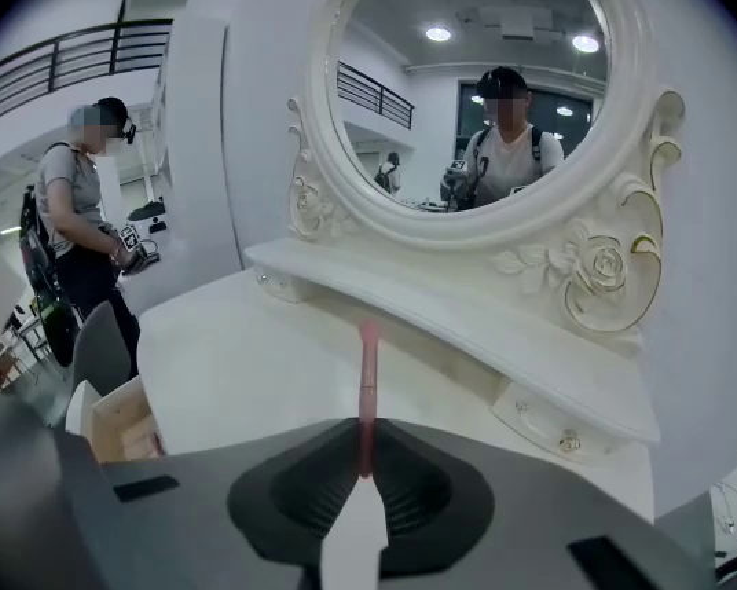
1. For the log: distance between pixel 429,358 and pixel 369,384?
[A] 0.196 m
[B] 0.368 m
[A] 0.196 m
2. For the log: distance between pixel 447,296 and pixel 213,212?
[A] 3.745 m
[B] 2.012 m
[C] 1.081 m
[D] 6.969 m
[C] 1.081 m
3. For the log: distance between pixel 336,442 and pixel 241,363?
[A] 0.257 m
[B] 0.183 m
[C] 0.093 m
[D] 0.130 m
[A] 0.257 m
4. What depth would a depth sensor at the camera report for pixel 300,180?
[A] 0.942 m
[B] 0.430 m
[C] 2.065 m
[B] 0.430 m
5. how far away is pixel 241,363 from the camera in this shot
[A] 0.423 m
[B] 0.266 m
[B] 0.266 m
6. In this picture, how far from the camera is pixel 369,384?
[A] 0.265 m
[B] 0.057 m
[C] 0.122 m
[C] 0.122 m
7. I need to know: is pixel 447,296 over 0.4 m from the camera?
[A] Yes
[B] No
[B] No
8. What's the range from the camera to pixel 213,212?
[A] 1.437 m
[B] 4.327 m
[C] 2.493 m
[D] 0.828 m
[D] 0.828 m
